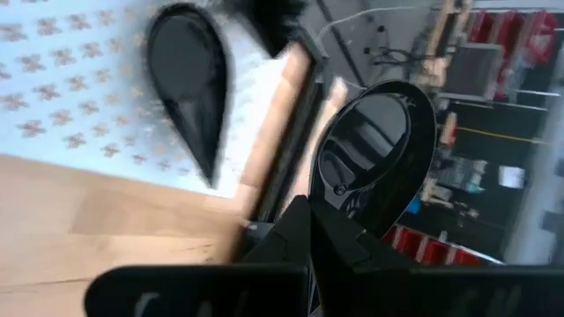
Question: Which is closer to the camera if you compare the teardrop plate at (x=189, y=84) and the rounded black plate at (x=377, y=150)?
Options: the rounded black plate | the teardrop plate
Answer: the rounded black plate

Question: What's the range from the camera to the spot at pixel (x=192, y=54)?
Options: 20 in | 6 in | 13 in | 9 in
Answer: 6 in

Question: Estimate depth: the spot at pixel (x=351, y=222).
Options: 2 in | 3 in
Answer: 3 in

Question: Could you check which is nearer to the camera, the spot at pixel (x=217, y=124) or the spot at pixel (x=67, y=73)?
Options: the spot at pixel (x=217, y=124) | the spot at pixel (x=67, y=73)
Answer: the spot at pixel (x=67, y=73)

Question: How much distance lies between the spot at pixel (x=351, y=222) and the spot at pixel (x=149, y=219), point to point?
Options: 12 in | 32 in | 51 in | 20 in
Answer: 12 in

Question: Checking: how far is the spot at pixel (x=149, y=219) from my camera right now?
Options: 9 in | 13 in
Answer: 13 in

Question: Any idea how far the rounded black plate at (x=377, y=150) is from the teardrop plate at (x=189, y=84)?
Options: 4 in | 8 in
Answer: 4 in

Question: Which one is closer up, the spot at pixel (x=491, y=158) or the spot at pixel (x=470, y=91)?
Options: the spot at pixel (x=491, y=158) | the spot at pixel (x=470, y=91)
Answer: the spot at pixel (x=470, y=91)

